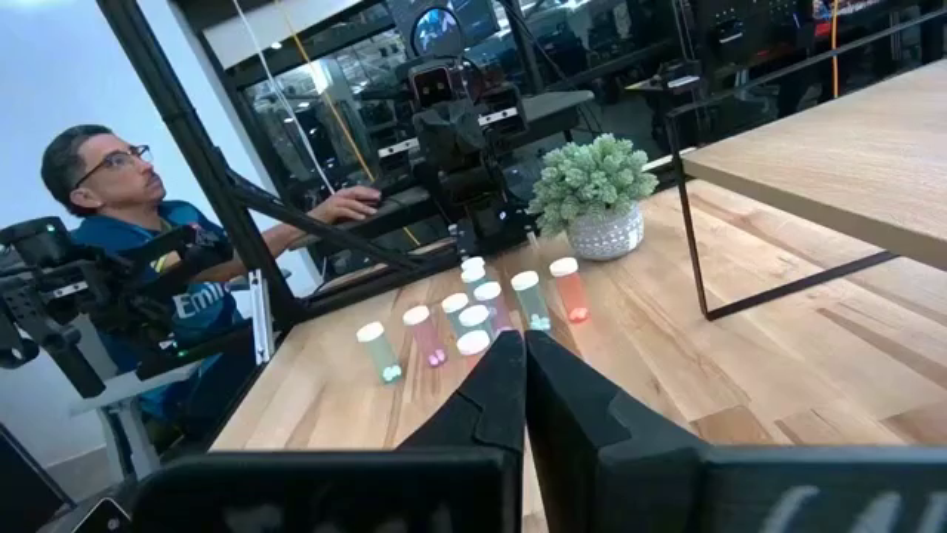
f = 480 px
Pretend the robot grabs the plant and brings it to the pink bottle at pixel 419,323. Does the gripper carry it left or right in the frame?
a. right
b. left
b
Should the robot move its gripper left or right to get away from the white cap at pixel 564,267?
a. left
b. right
a
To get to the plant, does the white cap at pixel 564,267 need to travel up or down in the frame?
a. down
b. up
b
